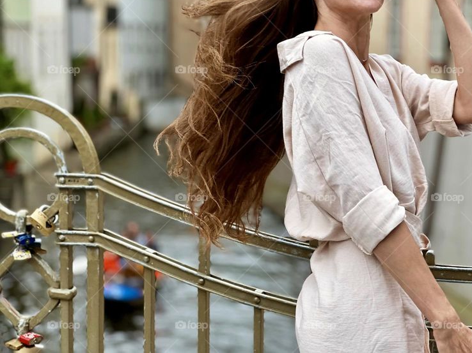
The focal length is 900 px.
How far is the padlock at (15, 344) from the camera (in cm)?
190.4
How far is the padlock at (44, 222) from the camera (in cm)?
187.5
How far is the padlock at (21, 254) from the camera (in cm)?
189.0
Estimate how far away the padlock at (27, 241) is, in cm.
189.6
